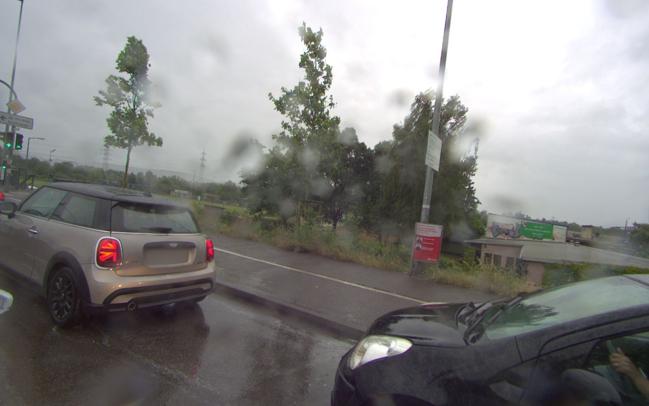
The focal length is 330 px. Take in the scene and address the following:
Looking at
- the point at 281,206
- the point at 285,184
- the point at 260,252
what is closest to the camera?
the point at 260,252

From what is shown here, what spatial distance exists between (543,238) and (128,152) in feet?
171

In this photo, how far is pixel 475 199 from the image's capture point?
50.1 meters

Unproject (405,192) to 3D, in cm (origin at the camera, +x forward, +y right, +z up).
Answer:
(3329, 796, 188)

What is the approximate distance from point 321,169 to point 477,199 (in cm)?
4600

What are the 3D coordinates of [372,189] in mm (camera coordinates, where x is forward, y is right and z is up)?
(38317, 5325, 2448)

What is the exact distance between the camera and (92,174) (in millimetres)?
20721

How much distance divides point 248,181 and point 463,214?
29.7 m

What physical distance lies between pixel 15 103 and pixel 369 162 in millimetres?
32079

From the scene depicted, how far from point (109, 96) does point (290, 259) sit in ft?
46.8

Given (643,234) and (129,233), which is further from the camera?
(643,234)

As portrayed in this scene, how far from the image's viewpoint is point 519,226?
163ft

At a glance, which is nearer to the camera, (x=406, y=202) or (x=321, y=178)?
(x=406, y=202)

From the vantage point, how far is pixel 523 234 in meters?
49.3

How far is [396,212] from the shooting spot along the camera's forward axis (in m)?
33.6

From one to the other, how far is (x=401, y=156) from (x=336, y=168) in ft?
71.5

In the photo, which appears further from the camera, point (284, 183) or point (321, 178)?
point (284, 183)

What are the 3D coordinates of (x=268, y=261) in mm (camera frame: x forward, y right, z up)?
(7856, -1352, -1111)

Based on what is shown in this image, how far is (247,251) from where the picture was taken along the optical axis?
8723mm

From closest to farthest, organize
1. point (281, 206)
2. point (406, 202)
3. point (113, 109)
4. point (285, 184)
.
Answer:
point (113, 109) < point (406, 202) < point (285, 184) < point (281, 206)

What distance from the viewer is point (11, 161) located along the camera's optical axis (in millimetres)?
18322

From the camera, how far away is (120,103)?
16666mm

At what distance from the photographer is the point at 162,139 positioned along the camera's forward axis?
17.4 meters
